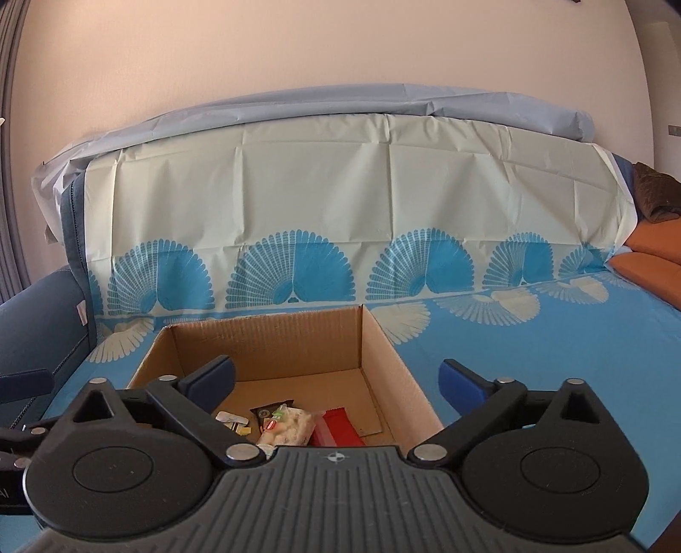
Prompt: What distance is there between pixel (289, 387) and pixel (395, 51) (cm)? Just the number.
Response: 87

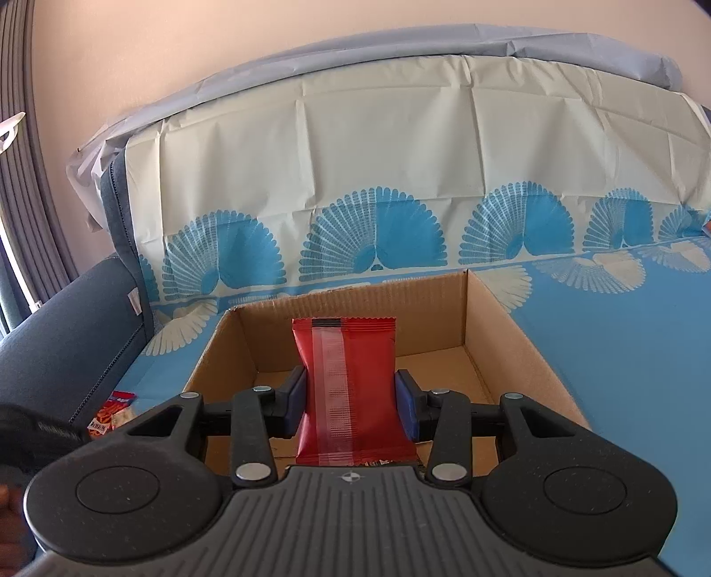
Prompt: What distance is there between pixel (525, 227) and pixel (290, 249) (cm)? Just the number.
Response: 46

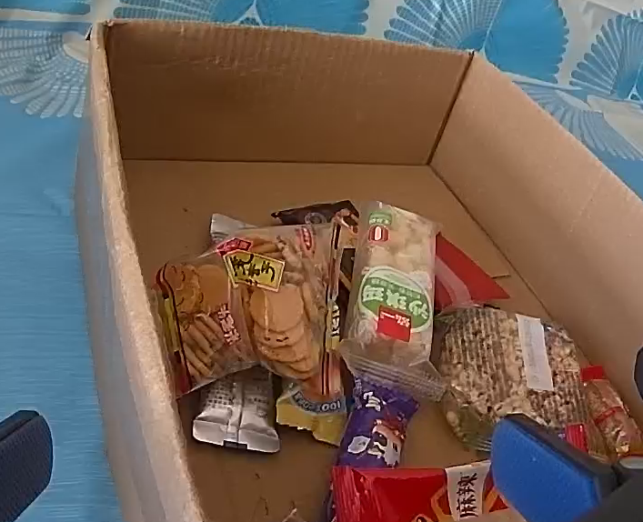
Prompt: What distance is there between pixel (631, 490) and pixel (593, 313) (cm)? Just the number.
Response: 33

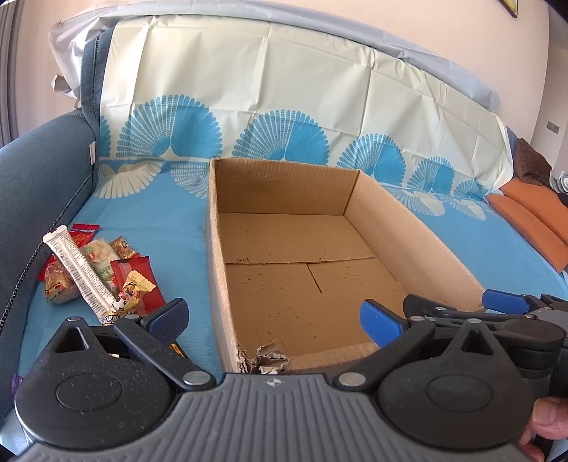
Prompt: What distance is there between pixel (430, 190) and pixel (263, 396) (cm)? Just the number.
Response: 102

